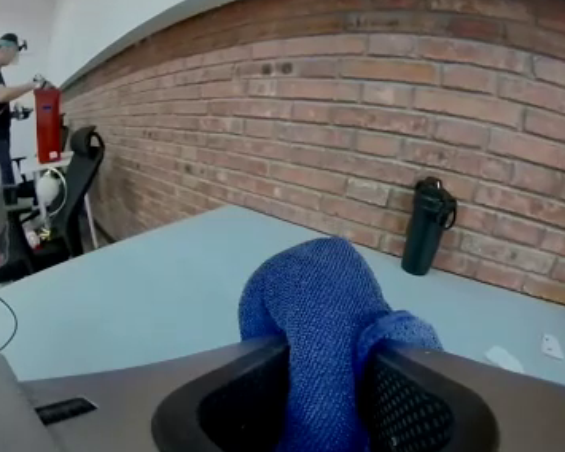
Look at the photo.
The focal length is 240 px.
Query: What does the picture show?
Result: A gripper holds blue fabric above a pale table, with a dark green bottle and a brick wall behind.
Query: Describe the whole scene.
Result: A gripper in the foreground holds a piece of blue fabric over a pale blue table. A dark green bottle with a black lid stands on the table near a brick wall. At the left, a person in a cap stands by a red object and a black chair.
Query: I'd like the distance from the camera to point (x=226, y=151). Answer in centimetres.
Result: ~81.9 centimetres.
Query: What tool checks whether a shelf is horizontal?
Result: A spirit level
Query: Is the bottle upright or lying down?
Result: Upright
